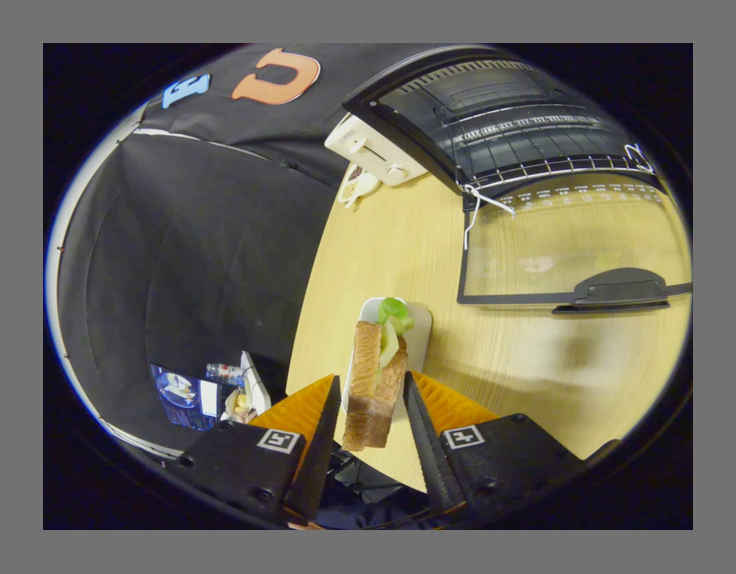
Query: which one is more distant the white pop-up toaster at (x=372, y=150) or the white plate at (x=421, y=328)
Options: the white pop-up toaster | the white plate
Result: the white pop-up toaster
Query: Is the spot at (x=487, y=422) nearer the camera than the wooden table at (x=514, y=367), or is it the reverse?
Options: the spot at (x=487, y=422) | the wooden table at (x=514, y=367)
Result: the spot at (x=487, y=422)
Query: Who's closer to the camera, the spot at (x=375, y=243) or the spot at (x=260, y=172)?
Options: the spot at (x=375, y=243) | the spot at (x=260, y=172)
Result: the spot at (x=375, y=243)
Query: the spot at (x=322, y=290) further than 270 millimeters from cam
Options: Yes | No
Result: Yes
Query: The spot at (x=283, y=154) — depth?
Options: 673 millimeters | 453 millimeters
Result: 673 millimeters
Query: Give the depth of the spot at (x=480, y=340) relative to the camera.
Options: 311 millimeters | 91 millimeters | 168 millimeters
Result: 168 millimeters
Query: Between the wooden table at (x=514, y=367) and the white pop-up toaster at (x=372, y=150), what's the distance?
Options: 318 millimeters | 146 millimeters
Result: 318 millimeters
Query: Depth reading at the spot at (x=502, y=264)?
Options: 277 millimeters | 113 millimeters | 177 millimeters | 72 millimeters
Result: 177 millimeters
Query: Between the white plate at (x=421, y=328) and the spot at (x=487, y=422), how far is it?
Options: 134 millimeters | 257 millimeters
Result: 134 millimeters
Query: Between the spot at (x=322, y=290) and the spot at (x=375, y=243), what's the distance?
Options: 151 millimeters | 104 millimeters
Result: 151 millimeters
